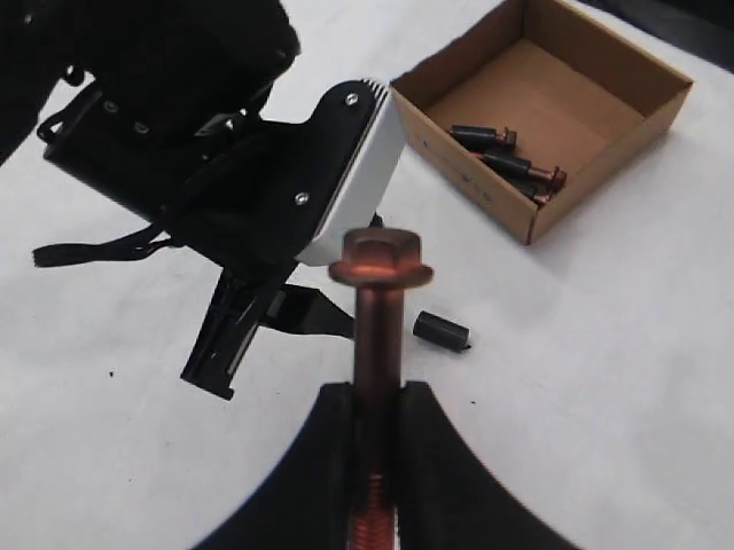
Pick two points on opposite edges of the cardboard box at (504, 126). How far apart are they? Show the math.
Physical size ≈ 15.2 cm
Edges: (445, 177), (613, 35)
Apparent size = √((613 − 445)² + (177 − 35)²) = 220 px
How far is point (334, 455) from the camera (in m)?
0.081
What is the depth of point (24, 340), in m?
0.415
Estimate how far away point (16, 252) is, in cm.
44.8
